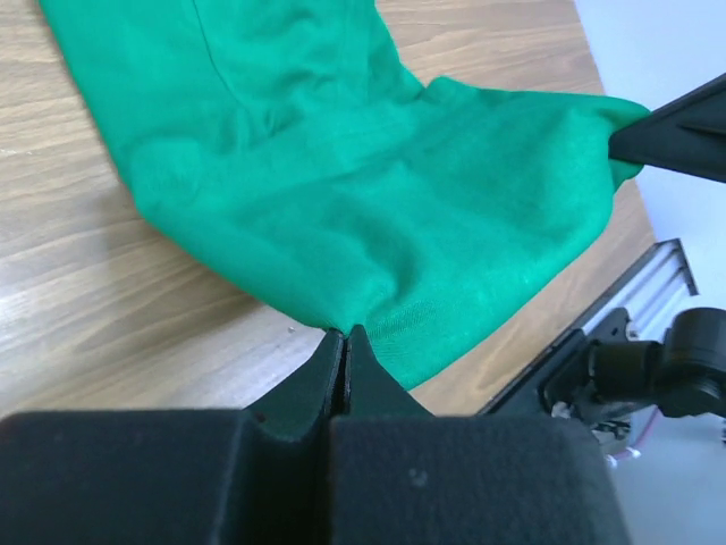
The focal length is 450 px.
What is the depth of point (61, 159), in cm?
22.8
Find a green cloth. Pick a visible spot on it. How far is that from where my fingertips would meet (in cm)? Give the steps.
Where the fingertips would meet: pixel (346, 334), depth ≈ 14.9 cm
Green cloth: pixel (356, 193), depth ≈ 27.6 cm
Ahead = object depth − fingertip depth = 27.6 − 14.9 = 12.7 cm
Right of the fingertips ≈ 0.1 cm
Down from the fingertips ≈ -7.1 cm
Distance = √(ahead² + right² + down²) = √(12.7² + 0.1² + (-7.1)²) = 14.6 cm
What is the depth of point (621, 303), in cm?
53.8
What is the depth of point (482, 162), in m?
0.252
